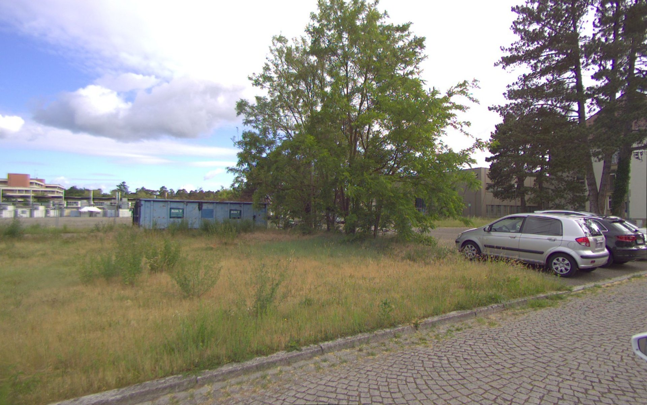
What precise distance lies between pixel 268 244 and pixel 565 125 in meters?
22.1

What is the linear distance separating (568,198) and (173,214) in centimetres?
5002

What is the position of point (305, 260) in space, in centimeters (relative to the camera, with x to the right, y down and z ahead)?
(-55, 143, 888)

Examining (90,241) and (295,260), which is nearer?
(295,260)

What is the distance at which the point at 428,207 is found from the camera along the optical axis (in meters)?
11.1

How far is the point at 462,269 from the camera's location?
728cm

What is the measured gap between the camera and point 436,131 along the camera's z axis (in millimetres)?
11309

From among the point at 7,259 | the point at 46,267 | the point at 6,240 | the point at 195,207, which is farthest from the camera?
the point at 195,207

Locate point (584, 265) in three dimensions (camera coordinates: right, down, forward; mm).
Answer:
(6972, 1567, 8933)

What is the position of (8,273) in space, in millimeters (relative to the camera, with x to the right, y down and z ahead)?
(-7053, 1463, 7366)

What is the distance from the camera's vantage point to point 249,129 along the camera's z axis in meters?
17.3

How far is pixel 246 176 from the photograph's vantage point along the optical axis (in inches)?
625

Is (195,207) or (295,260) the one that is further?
(195,207)

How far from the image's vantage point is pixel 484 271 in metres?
7.14

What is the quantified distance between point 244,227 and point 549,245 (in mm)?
12201

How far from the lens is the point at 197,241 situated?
42.2ft

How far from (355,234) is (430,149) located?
14.7 feet

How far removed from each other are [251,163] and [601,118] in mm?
22061

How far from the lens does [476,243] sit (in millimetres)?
10080

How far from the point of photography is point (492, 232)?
31.5 ft

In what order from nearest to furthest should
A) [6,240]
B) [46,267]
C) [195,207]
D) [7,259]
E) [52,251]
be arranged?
[46,267], [7,259], [52,251], [6,240], [195,207]

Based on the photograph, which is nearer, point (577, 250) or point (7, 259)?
point (577, 250)

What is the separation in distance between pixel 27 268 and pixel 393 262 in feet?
29.8
